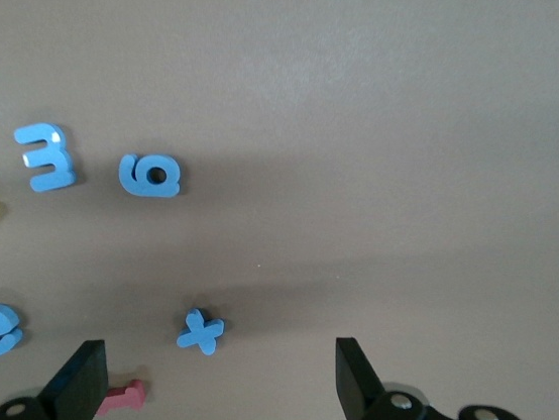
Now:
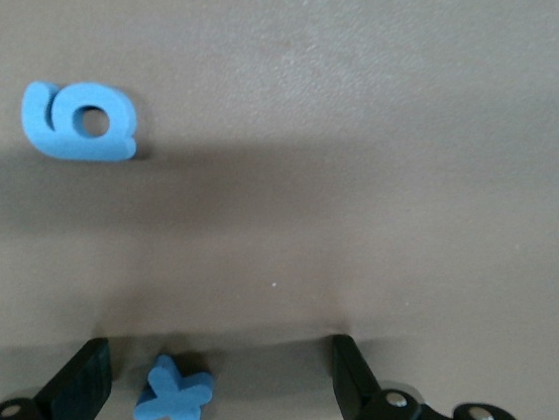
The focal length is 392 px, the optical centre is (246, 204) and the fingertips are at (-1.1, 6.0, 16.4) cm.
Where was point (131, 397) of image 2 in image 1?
[175, 332]
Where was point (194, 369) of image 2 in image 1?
[211, 316]
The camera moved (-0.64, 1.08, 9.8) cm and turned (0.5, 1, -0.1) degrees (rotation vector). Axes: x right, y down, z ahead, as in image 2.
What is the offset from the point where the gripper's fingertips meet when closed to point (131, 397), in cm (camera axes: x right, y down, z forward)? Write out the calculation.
Match in image 1: (175, 332)
Lens distortion: small
Without the rotation = (175, 332) rotated by (-0.5, -1, 0.1) degrees = (167, 336)
Shift in y = 336 - 397 = -61 px
Pixels from centre = 336 - 204 = 132 px
Depth = (focal length × move down - pixels from centre × move ahead) / shift = (392 × 1.08 - 132 × 9.8) / (-61) = (423.36 - 1293.6) / (-61) = -870.24 / (-61) = 14.3 cm
Right of the camera = (x - centre x) × depth / focal length = (131 - 246) × 14.3 / 392 = -4.2 cm
Down from the camera = (y - centre y) × depth / focal length = (397 - 204) × 14.3 / 392 = 7.0 cm
Offset = (right, down, depth) - fingertips = (-4.2, 7.0, 14.3) - (-1.1, 6.0, 16.4) = (-3.1, 1.0, -2.1) cm
If I closed now, would that point be between the fingertips? maybe
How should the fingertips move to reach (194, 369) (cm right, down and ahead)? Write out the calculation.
Match in image 1: (211, 316)
Lens distortion: small
Without the rotation = (211, 316) rotated by (-0.5, -1, 0.1) degrees = (204, 320)
Shift in y = 320 - 369 = -49 px
Pixels from centre = 320 - 204 = 116 px
Depth = (focal length × move down - pixels from centre × move ahead) / shift = (392 × 1.08 - 116 × 9.8) / (-49) = (423.36 - 1136.8) / (-49) = -713.44 / (-49) = 14.6 cm
Right of the camera = (x - centre x) × depth / focal length = (194 - 246) × 14.6 / 392 = -1.9 cm
Down from the camera = (y - centre y) × depth / focal length = (369 - 204) × 14.6 / 392 = 6.1 cm
Offset = (right, down, depth) - fingertips = (-1.9, 6.1, 14.6) - (-1.1, 6.0, 16.4) = (-0.8, 0.1, -1.8) cm
If I closed now, would that point be between the fingertips? yes
